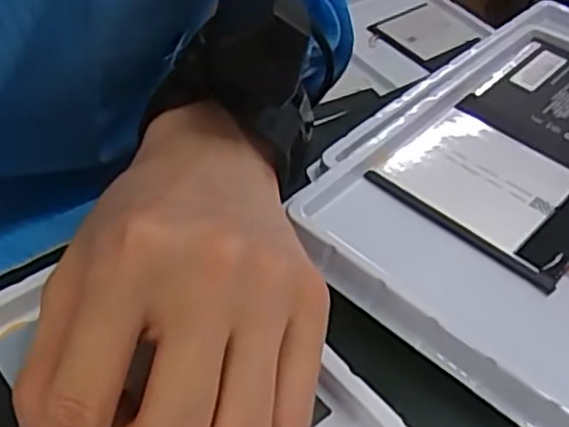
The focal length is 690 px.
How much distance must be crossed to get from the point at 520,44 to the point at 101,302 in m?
0.329

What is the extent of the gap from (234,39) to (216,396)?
120 millimetres

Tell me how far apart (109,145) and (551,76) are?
0.825ft

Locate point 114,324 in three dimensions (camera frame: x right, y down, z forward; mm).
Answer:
(-45, 29, 184)

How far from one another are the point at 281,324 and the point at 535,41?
0.298 metres

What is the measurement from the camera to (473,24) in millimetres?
739

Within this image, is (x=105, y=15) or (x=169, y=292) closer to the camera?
(x=169, y=292)

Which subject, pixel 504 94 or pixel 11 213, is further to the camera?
pixel 504 94

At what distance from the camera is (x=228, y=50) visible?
0.783 ft

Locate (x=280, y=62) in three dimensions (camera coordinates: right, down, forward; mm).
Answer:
(-1, -51, 231)

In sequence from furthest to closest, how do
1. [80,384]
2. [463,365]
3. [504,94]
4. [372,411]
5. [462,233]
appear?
[504,94], [462,233], [463,365], [372,411], [80,384]

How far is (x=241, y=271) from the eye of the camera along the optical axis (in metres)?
0.192

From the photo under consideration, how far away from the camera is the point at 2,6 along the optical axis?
0.689ft

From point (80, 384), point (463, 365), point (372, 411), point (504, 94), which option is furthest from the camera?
point (504, 94)

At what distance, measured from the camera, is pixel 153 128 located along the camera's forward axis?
26.9 cm

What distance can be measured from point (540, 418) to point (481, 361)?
0.026 m

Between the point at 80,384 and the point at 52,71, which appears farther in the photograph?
the point at 52,71

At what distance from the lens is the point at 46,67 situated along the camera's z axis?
264mm

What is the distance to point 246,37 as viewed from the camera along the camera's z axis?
0.772 ft

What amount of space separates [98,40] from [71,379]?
5.34 inches

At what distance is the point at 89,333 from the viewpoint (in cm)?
18.4

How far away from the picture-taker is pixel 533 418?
24.6 cm

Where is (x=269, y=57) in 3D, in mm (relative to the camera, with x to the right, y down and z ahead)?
(-5, -53, 232)
